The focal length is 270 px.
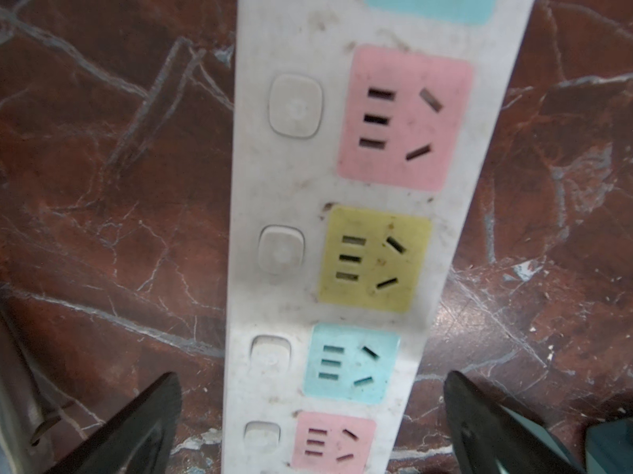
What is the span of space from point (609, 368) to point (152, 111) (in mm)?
251

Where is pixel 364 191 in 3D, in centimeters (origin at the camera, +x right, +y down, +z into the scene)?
(1.5, -1.4, 8.5)

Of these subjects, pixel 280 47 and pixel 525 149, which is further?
pixel 525 149

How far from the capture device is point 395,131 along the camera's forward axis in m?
0.079

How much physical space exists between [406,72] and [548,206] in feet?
0.301

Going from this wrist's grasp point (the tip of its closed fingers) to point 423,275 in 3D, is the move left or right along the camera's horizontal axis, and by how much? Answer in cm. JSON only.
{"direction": "right", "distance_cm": 3.9}

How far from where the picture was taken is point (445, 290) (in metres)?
0.129

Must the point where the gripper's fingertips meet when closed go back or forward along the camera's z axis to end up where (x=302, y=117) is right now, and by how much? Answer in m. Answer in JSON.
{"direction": "back", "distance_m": 0.018}

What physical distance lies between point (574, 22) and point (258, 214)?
0.130 meters

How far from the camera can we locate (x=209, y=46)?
0.098 metres

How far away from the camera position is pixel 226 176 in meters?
0.113

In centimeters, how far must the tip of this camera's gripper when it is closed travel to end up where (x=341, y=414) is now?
2.9

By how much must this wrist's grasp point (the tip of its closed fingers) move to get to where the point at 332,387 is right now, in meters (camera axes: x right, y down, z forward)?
(0.008, 0.007, 0.013)

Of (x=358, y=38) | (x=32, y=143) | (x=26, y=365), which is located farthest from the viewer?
(x=26, y=365)

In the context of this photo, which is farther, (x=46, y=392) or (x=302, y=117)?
(x=46, y=392)

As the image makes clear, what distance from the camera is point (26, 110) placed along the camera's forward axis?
104 millimetres

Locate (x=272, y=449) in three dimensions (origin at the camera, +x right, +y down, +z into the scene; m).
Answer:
(-0.020, 0.090, 0.120)

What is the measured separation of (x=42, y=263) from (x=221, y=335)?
0.090 m

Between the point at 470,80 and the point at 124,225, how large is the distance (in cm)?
14.2

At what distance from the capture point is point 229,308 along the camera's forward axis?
0.321 ft

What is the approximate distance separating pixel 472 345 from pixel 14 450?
22.8 centimetres

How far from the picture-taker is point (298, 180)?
0.084 metres

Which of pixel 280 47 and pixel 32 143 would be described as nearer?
pixel 280 47

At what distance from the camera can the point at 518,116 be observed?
0.348 ft

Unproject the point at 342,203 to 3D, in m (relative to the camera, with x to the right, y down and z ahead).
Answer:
(0.008, -0.010, 0.086)

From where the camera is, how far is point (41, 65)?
0.100 m

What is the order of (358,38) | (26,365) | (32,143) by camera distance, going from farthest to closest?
1. (26,365)
2. (32,143)
3. (358,38)
